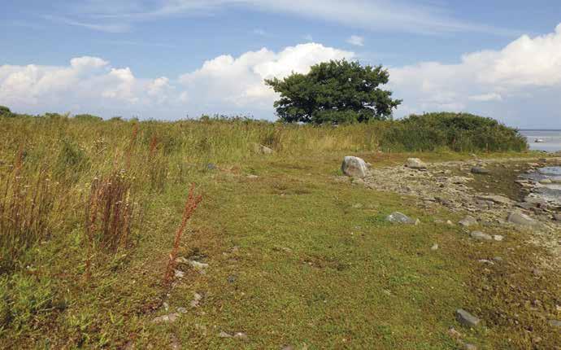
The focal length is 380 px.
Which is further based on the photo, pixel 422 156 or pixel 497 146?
pixel 497 146

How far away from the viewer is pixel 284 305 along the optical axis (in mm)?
3689

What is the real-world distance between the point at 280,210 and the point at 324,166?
6.55m

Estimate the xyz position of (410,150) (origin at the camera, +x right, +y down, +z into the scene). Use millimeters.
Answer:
(6912, -1313, 20344)

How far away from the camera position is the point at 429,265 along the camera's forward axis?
184 inches

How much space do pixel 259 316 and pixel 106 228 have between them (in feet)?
6.41

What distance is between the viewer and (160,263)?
13.7 ft

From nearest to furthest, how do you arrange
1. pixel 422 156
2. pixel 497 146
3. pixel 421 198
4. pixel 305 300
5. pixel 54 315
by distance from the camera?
pixel 54 315 < pixel 305 300 < pixel 421 198 < pixel 422 156 < pixel 497 146

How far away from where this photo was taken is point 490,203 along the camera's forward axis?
845 cm

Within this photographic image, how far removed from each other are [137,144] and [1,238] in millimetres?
5380

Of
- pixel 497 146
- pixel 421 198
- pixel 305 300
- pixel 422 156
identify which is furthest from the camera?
pixel 497 146

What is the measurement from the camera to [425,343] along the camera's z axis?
10.7 ft

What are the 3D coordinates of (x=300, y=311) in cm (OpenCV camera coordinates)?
(19, 128, 362)

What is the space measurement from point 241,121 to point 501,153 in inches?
577

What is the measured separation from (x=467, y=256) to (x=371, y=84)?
83.4 feet

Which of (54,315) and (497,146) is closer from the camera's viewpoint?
(54,315)

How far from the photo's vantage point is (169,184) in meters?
7.40

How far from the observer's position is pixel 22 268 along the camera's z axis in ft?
11.2

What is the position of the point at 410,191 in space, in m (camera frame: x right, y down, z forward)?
(3.21, 0.41, 9.45)

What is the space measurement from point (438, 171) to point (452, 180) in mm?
2134

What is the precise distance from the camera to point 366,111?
28.1 meters

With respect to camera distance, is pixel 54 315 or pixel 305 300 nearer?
pixel 54 315

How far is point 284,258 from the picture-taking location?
470 centimetres
